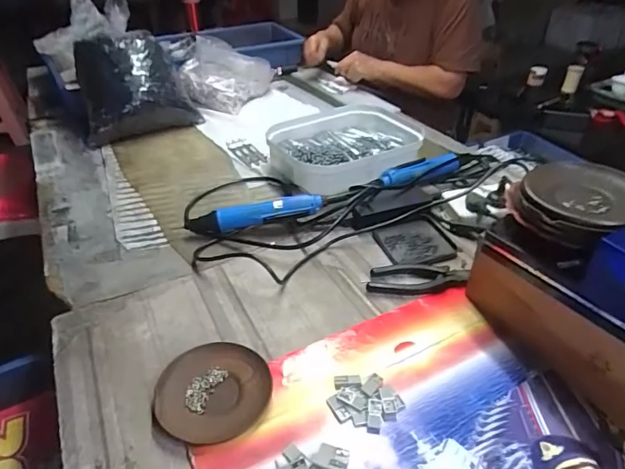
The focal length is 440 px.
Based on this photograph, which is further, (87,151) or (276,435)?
(87,151)

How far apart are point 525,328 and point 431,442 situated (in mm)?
195

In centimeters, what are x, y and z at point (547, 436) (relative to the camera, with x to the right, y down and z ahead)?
(22.9, 19.7, 42.5)

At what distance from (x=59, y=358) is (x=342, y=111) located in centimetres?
70.2

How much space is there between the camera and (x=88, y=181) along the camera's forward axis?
82.6 cm

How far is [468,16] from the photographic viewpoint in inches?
42.35

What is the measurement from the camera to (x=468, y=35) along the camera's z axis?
3.680ft

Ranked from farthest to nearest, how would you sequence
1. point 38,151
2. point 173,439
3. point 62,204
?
point 38,151
point 62,204
point 173,439

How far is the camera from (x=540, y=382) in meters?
0.476

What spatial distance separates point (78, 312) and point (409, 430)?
1.409 ft

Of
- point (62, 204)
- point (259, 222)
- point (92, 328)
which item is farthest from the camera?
point (62, 204)

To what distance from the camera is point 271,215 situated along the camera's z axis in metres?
0.677

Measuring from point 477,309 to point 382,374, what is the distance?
169 millimetres

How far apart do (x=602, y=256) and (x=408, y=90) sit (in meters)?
0.928

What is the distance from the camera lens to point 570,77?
1579mm

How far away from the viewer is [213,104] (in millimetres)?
1096

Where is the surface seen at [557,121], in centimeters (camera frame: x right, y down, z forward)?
(74.8, -34.5, 133.2)

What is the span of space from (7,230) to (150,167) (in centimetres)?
57.7

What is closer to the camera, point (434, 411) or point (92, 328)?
point (434, 411)

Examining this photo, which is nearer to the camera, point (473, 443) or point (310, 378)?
point (473, 443)

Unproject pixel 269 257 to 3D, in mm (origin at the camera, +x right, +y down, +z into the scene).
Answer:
(-63, 34, 642)

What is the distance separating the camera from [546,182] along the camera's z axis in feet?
1.545

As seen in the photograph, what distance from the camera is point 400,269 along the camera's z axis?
60.9cm
